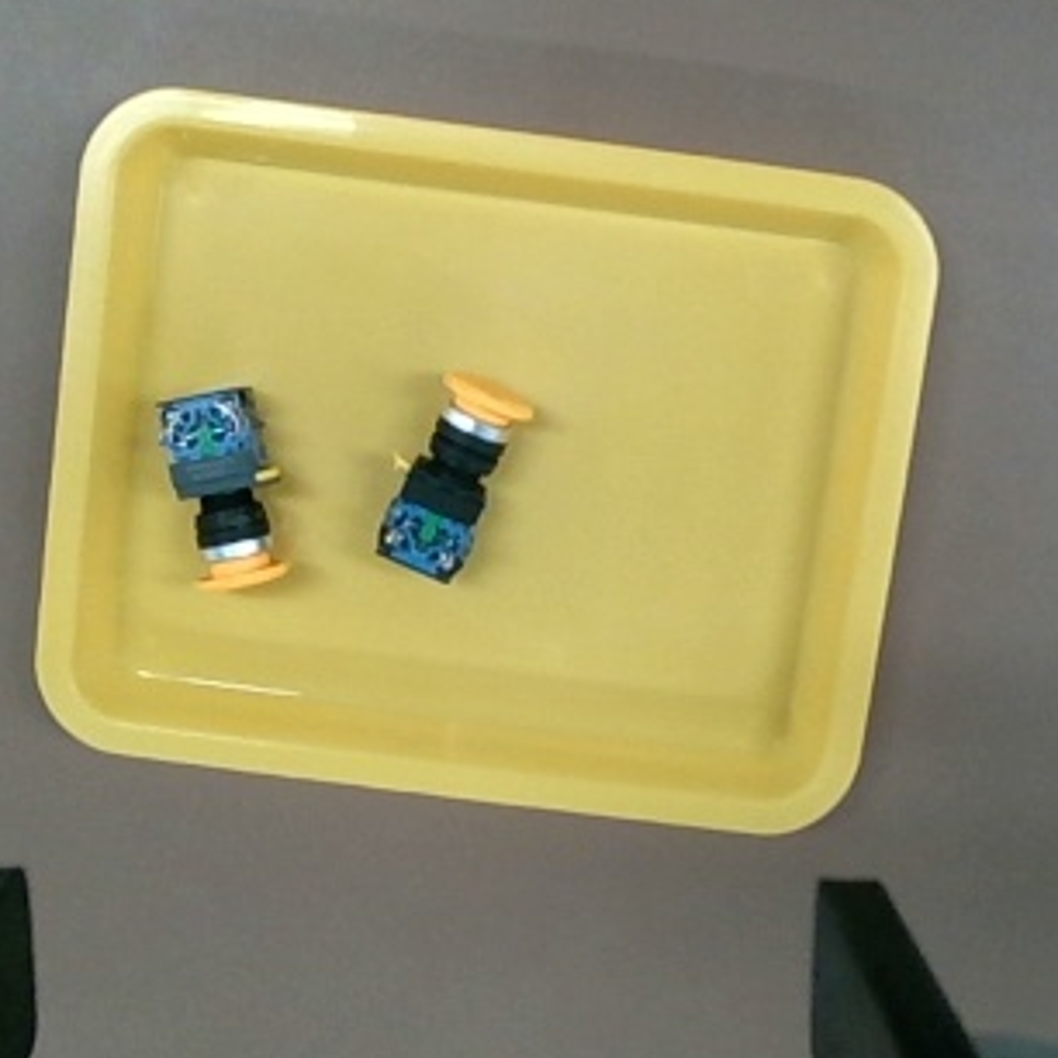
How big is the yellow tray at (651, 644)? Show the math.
Physical size ≈ 33.0 cm
Edges: (59, 410), (896, 516)
Size in the image = √((896 - 59)² + (516 - 410)²) = 844 px
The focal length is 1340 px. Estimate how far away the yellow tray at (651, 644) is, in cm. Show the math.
Depth = focal length · physical size / size in the image = 1340 · 33.0 / 844 = 52.4 cm
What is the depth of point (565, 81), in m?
0.535
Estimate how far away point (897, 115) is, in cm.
53.6
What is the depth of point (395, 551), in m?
0.528
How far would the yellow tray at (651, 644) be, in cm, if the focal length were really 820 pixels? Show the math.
Depth = focal length · physical size / size in the image = 820 · 33.0 / 844 = 32.1 cm
